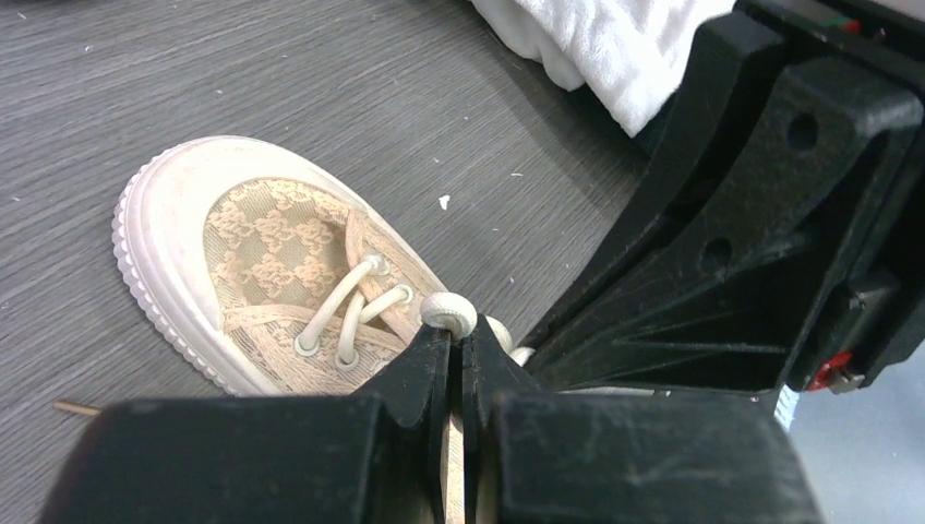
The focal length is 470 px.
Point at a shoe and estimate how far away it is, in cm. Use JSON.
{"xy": [280, 284], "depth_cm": 18.9}
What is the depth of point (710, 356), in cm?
14.3
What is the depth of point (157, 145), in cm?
21.2
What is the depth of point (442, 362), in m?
0.100
